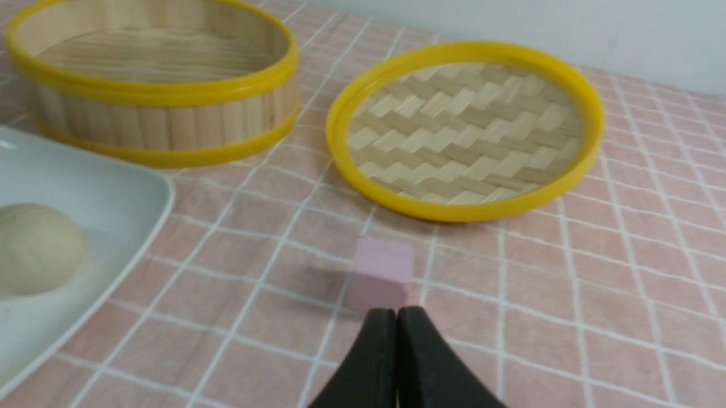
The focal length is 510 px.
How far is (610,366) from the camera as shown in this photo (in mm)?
297

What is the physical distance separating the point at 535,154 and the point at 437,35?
0.365m

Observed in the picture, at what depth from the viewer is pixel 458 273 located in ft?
1.112

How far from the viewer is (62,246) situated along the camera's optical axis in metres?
0.269

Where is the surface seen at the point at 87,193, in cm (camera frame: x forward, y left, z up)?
(33.8, 18.7, 1.3)

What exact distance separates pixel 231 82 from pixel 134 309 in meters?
0.174

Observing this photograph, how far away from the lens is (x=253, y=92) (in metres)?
0.386

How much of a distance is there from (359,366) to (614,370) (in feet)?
0.845

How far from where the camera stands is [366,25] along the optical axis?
2.302 ft

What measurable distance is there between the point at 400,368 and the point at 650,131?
56.7cm

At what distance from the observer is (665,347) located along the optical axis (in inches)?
12.38

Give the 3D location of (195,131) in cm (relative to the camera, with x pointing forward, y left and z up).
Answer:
(37.7, 13.0, 6.0)

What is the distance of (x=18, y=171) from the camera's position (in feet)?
1.137

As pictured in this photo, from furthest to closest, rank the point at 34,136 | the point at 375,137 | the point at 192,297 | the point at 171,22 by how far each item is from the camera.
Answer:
the point at 171,22 > the point at 375,137 > the point at 34,136 > the point at 192,297

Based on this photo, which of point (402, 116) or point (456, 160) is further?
point (402, 116)

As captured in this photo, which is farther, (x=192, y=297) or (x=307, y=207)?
(x=307, y=207)

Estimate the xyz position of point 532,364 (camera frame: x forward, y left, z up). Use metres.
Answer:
(0.289, -0.089, -0.085)

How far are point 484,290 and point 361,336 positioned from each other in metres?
0.243

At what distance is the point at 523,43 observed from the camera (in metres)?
0.699

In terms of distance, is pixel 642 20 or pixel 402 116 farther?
pixel 642 20

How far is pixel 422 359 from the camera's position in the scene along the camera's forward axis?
0.090m

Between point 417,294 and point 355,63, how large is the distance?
1.172 feet

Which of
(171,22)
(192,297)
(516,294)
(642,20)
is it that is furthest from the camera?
(642,20)
